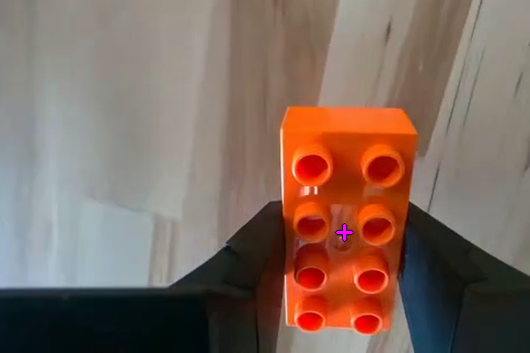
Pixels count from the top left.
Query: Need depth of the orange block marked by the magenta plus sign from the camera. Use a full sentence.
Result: From the lens, the orange block marked by the magenta plus sign is about 8.9 cm away.
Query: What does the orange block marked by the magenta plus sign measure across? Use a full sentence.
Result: In reality, the orange block marked by the magenta plus sign is 3.0 cm wide.
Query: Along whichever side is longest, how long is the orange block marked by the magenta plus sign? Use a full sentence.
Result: Lengthwise, the orange block marked by the magenta plus sign comes in at around 6.2 cm.
